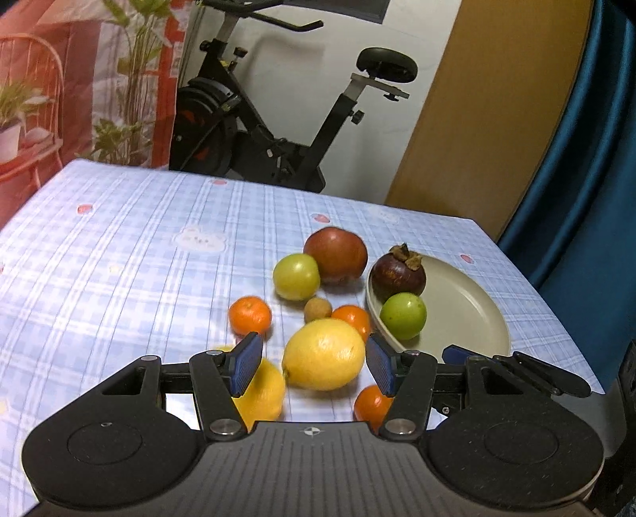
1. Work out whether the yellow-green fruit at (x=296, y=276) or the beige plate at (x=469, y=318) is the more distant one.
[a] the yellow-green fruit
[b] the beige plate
b
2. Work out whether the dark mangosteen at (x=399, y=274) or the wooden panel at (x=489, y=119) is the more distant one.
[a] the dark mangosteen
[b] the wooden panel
b
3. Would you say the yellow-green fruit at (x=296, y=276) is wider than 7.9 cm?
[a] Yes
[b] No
b
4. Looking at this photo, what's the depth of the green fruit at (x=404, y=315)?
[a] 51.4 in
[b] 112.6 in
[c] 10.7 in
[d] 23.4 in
c
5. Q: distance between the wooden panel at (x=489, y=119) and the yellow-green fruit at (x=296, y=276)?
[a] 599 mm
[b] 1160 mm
a
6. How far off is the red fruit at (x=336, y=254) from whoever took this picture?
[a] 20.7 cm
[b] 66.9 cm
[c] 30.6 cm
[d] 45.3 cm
c
